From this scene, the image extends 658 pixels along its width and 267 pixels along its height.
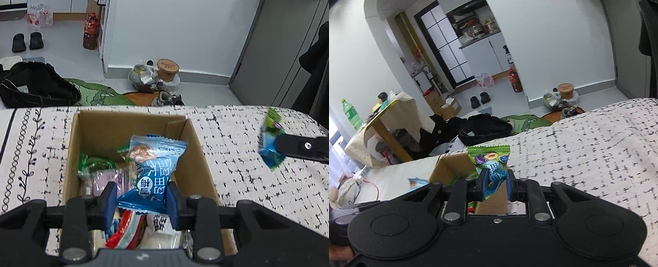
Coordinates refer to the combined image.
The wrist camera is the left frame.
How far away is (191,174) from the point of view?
0.299 m

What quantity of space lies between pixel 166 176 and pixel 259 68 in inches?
57.92

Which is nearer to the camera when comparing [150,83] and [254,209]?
[254,209]

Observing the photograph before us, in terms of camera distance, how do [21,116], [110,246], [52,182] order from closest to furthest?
1. [110,246]
2. [52,182]
3. [21,116]

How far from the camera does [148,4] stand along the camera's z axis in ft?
3.781

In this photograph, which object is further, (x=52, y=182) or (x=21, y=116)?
(x=21, y=116)

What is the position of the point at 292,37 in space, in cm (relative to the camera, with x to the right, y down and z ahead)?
(75.5, -54.5, 109.7)

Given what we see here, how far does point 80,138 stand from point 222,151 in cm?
26.3

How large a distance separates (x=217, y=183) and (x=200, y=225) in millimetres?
304

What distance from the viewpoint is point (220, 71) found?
1614mm

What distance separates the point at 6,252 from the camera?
4.9 centimetres

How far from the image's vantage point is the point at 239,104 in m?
1.547

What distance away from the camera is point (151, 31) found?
1.282 m

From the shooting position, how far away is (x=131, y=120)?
303 mm

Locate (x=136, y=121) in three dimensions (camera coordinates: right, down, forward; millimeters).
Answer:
(-38, -16, 305)

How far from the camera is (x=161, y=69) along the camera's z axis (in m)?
1.310

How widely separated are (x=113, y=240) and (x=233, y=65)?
161.4 centimetres
